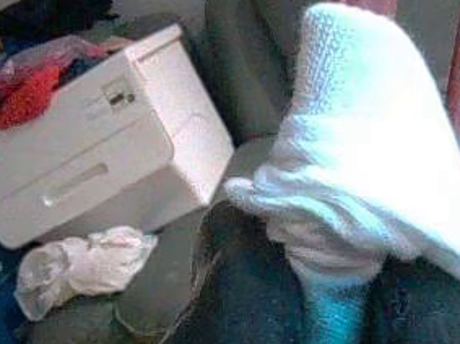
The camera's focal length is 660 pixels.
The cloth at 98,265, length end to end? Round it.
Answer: ~24 cm
